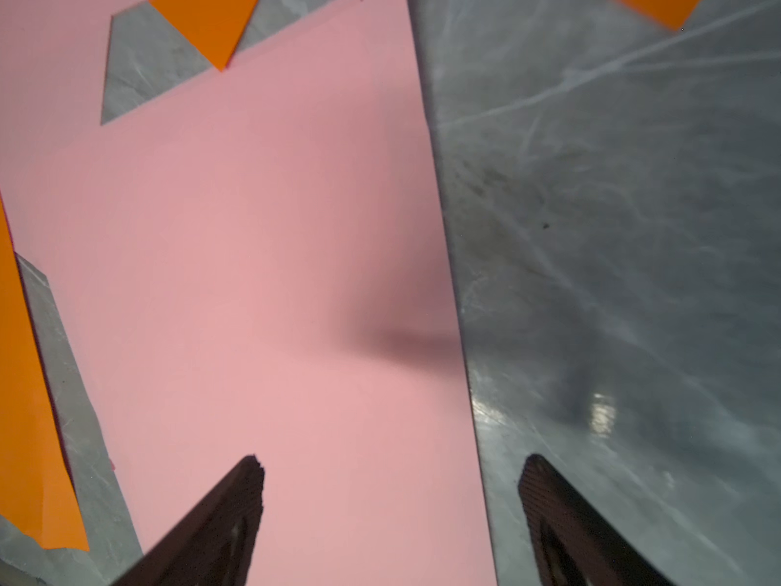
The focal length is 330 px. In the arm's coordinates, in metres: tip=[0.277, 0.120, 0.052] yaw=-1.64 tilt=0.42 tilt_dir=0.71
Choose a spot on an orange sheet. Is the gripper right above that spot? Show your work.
Orange sheet: at (20, 465)
Going straight down, the gripper lands at: (422, 409)
Offset right in the image ~ -0.294 m
Offset up in the image ~ -0.095 m
Image right, in the arm's axes = (cos(yaw), sin(yaw)) = (cos(-1.64), sin(-1.64)) = (-0.069, -0.998)
Image up, in the arm's axes = (-sin(yaw), cos(yaw)) = (0.998, -0.069)
Move = offset right * image right + offset up * image up = -0.294 * (-0.069, -0.998) + (-0.095) * (0.998, -0.069) = (-0.075, 0.300) m
Goal = tip + move = (0.277, 0.120) + (-0.075, 0.300) = (0.202, 0.420) m
Distance to move = sqrt((-0.075)**2 + 0.300**2) = 0.309 m
Lined up (within 0.02 m)? 0.309 >= 0.02, so no
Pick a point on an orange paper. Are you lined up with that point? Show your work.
Orange paper: at (209, 21)
Going straight down, the gripper lands at: (422, 409)
Offset right in the image ~ -0.087 m
Offset up in the image ~ 0.138 m
Image right, in the arm's axes = (cos(yaw), sin(yaw)) = (cos(-1.64), sin(-1.64)) = (-0.069, -0.998)
Image up, in the arm's axes = (-sin(yaw), cos(yaw)) = (0.998, -0.069)
Move = offset right * image right + offset up * image up = -0.087 * (-0.069, -0.998) + 0.138 * (0.998, -0.069) = (0.144, 0.077) m
Goal = tip + move = (0.277, 0.120) + (0.144, 0.077) = (0.421, 0.197) m
Distance to move = sqrt(0.144**2 + 0.077**2) = 0.163 m
Lined up (within 0.02 m)? 0.163 >= 0.02, so no
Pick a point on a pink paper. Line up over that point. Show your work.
Pink paper: at (228, 228)
Going straight down, the gripper lands at: (422, 409)
Offset right in the image ~ -0.087 m
Offset up in the image ~ 0.064 m
Image right, in the arm's axes = (cos(yaw), sin(yaw)) = (cos(-1.64), sin(-1.64)) = (-0.069, -0.998)
Image up, in the arm's axes = (-sin(yaw), cos(yaw)) = (0.998, -0.069)
Move = offset right * image right + offset up * image up = -0.087 * (-0.069, -0.998) + 0.064 * (0.998, -0.069) = (0.070, 0.082) m
Goal = tip + move = (0.277, 0.120) + (0.070, 0.082) = (0.347, 0.202) m
Distance to move = sqrt(0.070**2 + 0.082**2) = 0.108 m
Lined up before moving (within 0.02 m)? 0.108 >= 0.02, so no
